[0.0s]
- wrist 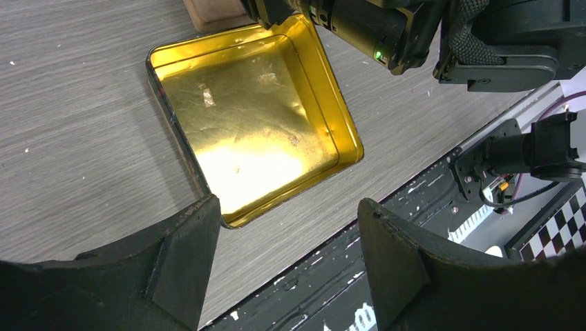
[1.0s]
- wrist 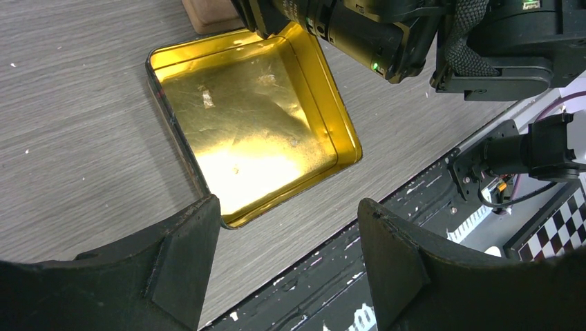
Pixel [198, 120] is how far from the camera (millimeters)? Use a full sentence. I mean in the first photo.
From the look of it, pixel [198, 120] is 302 millimetres from the camera.
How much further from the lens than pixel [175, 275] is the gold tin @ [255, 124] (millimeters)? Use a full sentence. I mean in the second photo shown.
The depth gap between pixel [175, 275] and the farther gold tin @ [255, 124] is 238 millimetres.
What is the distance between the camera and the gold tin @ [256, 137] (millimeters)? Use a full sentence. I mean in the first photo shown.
The gold tin @ [256, 137] lies at roughly 327 millimetres from the camera.
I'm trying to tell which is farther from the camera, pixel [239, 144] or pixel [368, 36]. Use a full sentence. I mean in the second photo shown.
Out of pixel [239, 144] and pixel [368, 36], the one further from the camera is pixel [239, 144].
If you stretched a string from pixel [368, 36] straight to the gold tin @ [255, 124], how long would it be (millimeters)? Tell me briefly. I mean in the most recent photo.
From pixel [368, 36] to the gold tin @ [255, 124] it is 178 millimetres.
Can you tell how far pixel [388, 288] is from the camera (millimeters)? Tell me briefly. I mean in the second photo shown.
The distance between the lens and pixel [388, 288] is 100 millimetres.
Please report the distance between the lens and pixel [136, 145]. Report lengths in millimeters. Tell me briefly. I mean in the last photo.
The camera's distance to pixel [136, 145] comes out to 280 millimetres.
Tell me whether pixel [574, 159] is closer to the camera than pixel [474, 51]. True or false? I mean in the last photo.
False
